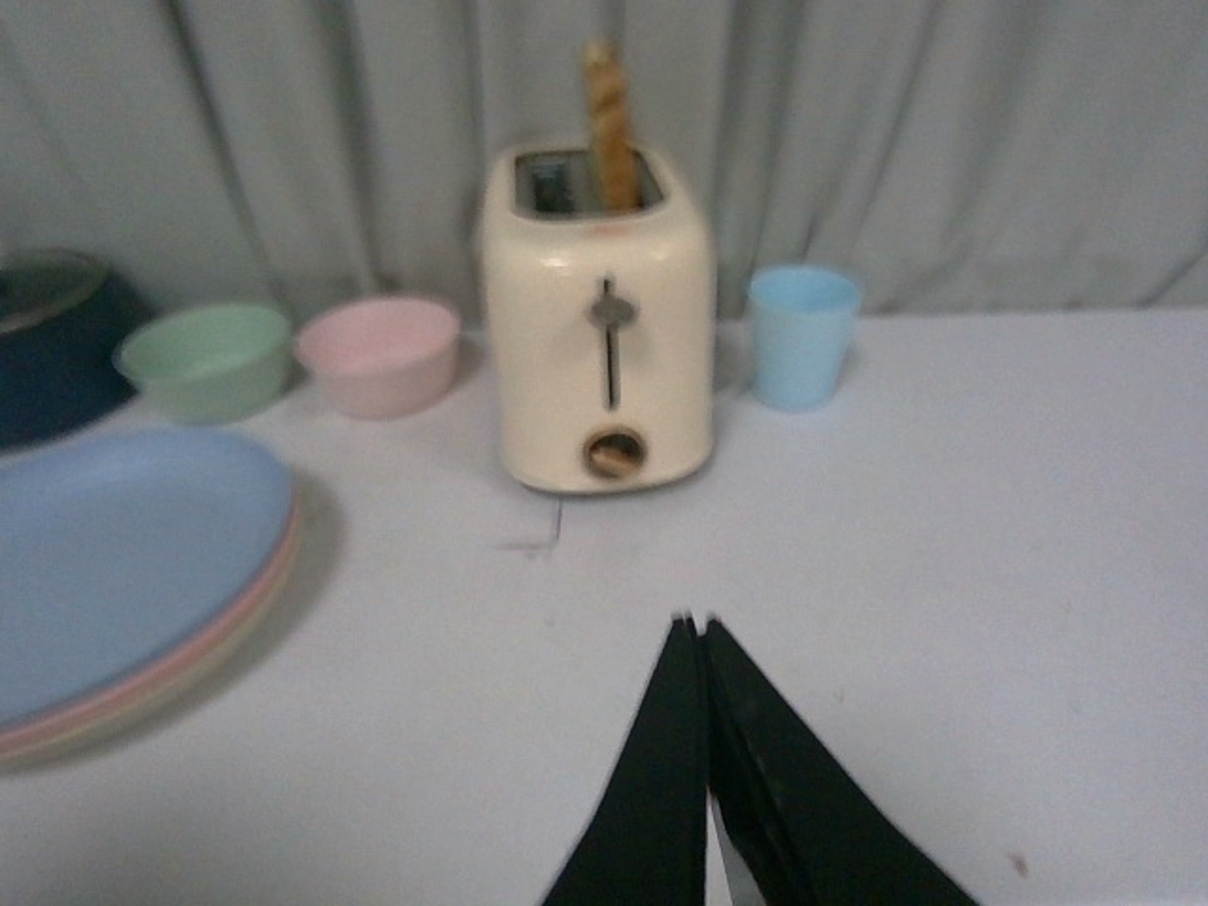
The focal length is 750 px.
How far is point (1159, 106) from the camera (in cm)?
53.1
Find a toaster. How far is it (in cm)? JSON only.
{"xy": [597, 297], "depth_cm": 39.0}
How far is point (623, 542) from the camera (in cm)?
43.6
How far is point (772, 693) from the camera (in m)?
0.081
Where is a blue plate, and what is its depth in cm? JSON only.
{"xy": [136, 536], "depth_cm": 44.5}
